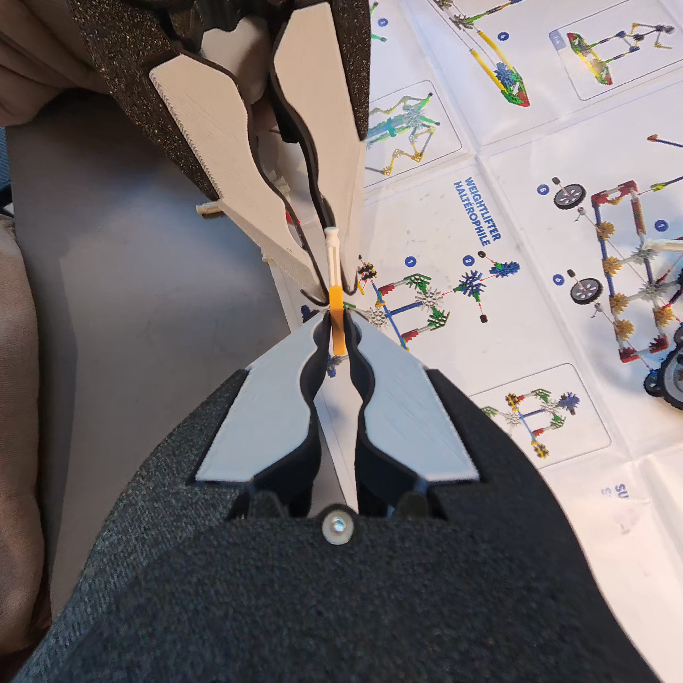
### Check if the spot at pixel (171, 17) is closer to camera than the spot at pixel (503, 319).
Yep.

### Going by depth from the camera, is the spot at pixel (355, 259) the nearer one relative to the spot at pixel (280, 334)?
Yep.

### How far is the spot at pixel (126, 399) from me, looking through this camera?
Estimated at 17.9 centimeters.

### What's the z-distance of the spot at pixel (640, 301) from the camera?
It's roughly 15.6 centimeters from the lens.

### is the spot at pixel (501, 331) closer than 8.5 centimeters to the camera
Nope.

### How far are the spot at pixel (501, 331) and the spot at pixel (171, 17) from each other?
Close to 18.8 centimeters.

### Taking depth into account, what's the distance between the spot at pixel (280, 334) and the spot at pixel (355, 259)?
About 6.7 centimeters.

